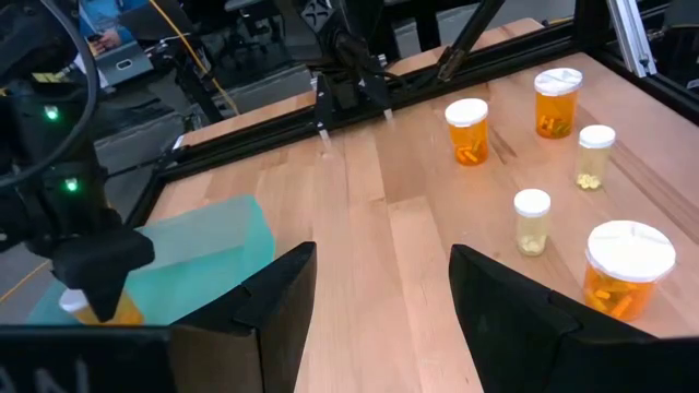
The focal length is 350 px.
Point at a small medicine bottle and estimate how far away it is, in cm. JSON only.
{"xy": [532, 200], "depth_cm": 28.3}
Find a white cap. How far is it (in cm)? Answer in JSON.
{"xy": [631, 254], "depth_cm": 22.3}
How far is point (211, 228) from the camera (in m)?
0.428
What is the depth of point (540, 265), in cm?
30.7
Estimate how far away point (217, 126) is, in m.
0.725
